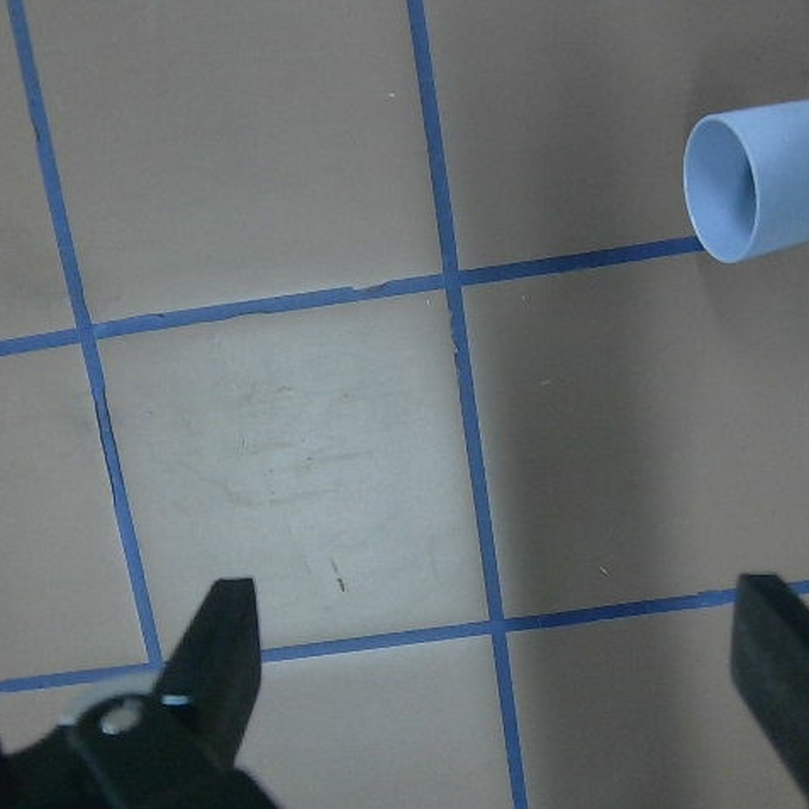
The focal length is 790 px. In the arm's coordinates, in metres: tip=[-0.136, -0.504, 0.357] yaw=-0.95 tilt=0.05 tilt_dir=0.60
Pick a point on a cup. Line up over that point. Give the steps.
Cup: pixel (764, 180)
Going straight down, the gripper lands at: (468, 372)
Error right in the image ≈ 0.149 m
Error up in the image ≈ 0.106 m
Image right, in the arm's axes = (cos(yaw), sin(yaw)) = (cos(-0.95), sin(-0.95)) = (0.582, -0.813)
Image up, in the arm's axes = (-sin(yaw), cos(yaw)) = (0.813, 0.582)
Move = error right × image right + error up × image up = 0.149 × (0.582, -0.813) + 0.106 × (0.813, 0.582) = (0.173, -0.059) m
Target = tip + move = (-0.136, -0.504) + (0.173, -0.059) = (0.037, -0.563) m
Distance to move = √(0.173² + (-0.059)²) = 0.183 m
Lined up before moving (within 0.02 m)? 0.183 ≥ 0.02, so no
